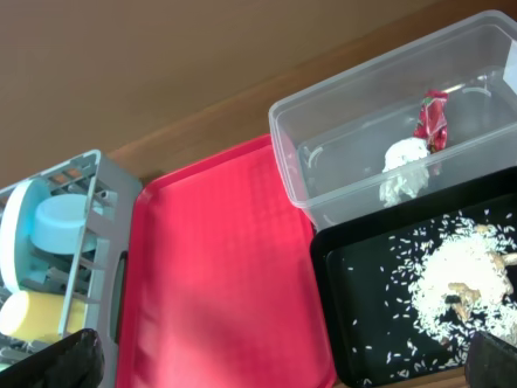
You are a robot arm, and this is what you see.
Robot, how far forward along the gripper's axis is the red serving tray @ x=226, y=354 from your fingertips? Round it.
Around 0.28 meters.
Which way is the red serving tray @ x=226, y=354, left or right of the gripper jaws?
Left.
